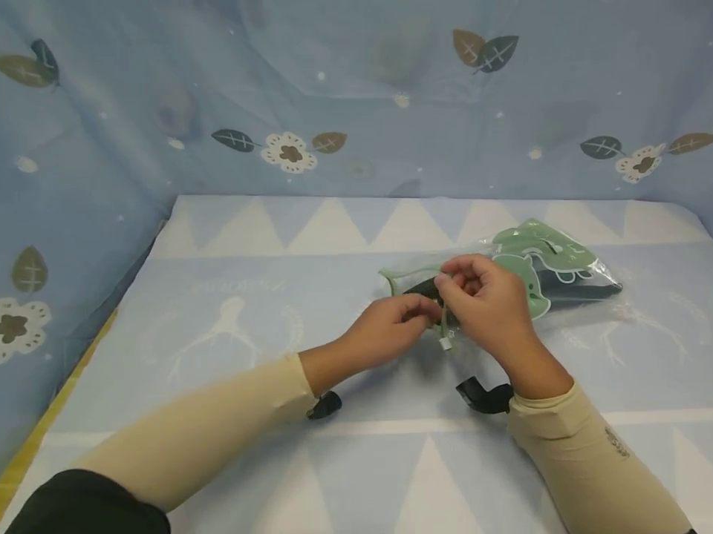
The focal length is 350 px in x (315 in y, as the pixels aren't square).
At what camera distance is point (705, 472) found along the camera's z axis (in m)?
0.358

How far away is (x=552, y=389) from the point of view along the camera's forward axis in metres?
0.301

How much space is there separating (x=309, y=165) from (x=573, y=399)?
1.900ft

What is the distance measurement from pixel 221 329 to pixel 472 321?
38.1 cm

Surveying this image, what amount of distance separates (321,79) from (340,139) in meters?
0.115

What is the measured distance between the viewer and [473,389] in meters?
0.369

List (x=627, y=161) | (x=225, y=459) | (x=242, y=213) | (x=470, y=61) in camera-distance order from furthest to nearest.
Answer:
(x=242, y=213)
(x=627, y=161)
(x=470, y=61)
(x=225, y=459)

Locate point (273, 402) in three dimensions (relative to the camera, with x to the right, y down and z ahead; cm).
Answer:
(-7.4, 13.7, 33.1)

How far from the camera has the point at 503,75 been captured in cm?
47.7

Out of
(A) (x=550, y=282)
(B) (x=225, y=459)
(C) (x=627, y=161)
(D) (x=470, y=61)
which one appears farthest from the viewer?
(C) (x=627, y=161)

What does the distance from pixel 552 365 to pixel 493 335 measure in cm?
6.6

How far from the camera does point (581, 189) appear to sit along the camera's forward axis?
2.036ft

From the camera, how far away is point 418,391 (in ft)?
1.494

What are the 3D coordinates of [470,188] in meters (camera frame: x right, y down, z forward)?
(0.223, -0.168, 0.659)

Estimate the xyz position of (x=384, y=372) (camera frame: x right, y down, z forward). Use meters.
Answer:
(0.040, 0.161, 0.478)

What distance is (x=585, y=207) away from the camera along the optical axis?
0.625 metres

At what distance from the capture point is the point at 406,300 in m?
0.396

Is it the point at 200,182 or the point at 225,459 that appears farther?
the point at 200,182

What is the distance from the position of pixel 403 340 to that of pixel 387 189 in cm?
41.6

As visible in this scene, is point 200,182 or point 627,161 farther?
point 200,182

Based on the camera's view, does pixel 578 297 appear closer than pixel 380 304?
No

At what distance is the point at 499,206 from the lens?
65.8cm

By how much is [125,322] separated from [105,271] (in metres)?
0.112
